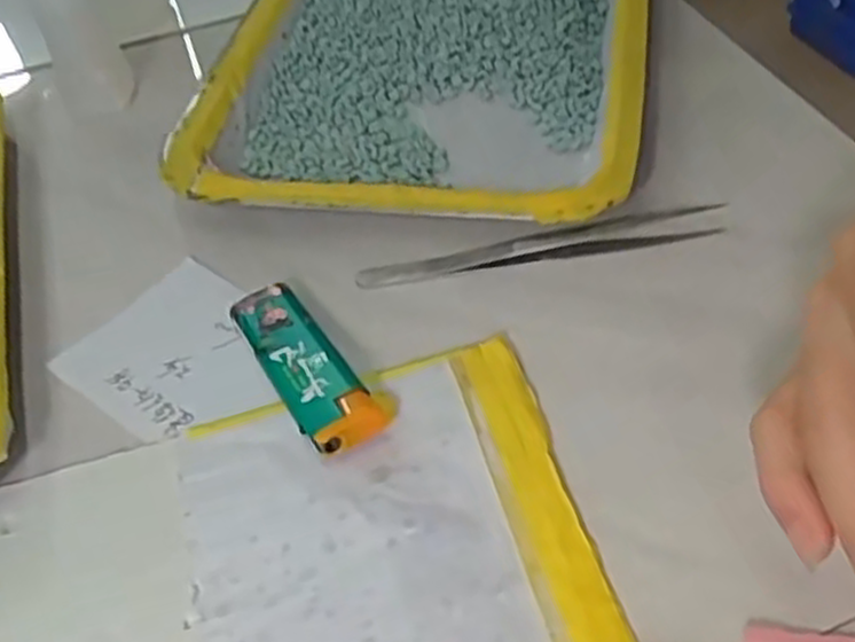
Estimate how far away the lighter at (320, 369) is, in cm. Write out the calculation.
Edges: (244, 297), (361, 443)
True size across the line of sight ~ 6.1 cm
Size in the image = sqrt((361 - 244)**2 + (443 - 297)**2) = 187 px
Focal length ~ 900 px
Depth = focal length * true size / size in the image = 900 * 6.1 / 187 = 29.4 cm
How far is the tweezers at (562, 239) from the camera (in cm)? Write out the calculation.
Edges: (354, 277), (724, 207)
True size across the line of sight ~ 14.0 cm
Size in the image = sqrt((724 - 354)**2 + (277 - 207)**2) = 377 px
Depth = focal length * true size / size in the image = 900 * 14.0 / 377 = 33.4 cm
